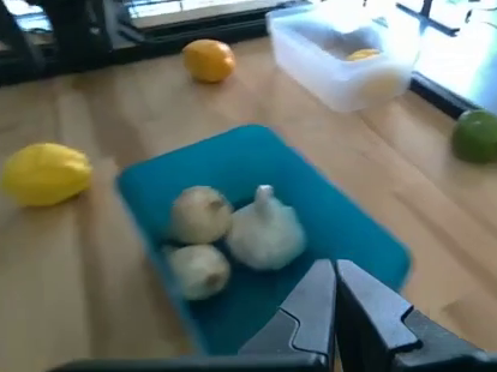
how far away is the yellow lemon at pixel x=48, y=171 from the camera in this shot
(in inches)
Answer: 12.7 inches.
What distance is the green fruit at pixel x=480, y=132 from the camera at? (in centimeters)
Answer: 37.4 centimeters.
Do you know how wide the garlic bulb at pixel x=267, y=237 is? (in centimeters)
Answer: 5.3 centimeters.
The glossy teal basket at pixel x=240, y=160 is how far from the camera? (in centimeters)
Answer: 32.9 centimeters.
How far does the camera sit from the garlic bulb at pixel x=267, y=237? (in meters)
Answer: 0.270 meters.
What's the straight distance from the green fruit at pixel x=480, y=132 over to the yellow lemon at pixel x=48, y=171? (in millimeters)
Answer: 390 millimeters.
